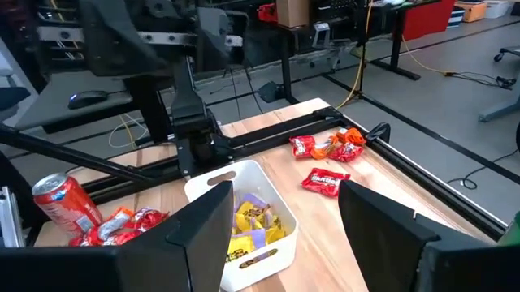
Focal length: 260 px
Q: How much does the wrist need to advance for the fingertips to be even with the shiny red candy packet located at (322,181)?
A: about 382 mm
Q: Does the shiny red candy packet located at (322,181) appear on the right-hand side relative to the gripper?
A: yes
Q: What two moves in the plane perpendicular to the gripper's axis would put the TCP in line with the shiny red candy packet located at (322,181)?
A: 105 mm right / 200 mm down
